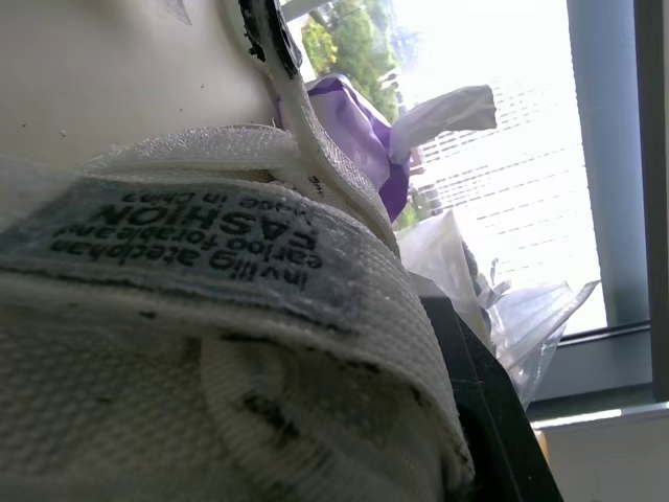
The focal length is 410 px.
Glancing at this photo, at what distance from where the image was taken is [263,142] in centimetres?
8.1

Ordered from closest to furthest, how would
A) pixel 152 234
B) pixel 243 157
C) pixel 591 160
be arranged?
pixel 152 234 → pixel 243 157 → pixel 591 160

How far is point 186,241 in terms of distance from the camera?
0.06 m

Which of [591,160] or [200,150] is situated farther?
[591,160]

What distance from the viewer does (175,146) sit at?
0.08m

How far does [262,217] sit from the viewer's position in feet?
0.19

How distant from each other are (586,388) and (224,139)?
983 millimetres

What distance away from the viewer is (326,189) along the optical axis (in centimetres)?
8.0

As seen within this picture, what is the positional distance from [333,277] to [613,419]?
1.00m

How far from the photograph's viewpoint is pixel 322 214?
6.3 centimetres

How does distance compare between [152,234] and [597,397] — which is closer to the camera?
[152,234]

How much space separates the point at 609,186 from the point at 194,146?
3.068ft

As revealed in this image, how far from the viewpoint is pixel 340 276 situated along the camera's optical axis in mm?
57

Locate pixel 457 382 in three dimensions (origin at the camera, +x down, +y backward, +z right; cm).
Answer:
(2.0, -6.4, 1.9)

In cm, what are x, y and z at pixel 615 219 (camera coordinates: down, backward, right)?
(-6.6, -82.8, 57.1)

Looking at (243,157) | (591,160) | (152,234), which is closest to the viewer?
(152,234)

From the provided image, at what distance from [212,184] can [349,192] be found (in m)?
0.03

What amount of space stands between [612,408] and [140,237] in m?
1.02

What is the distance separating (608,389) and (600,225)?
33.8cm

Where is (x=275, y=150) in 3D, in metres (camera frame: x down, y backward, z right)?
(-0.020, -0.080, -0.012)

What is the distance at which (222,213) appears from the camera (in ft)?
0.19

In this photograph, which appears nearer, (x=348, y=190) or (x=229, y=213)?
(x=229, y=213)

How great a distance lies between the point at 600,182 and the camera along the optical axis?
812 millimetres
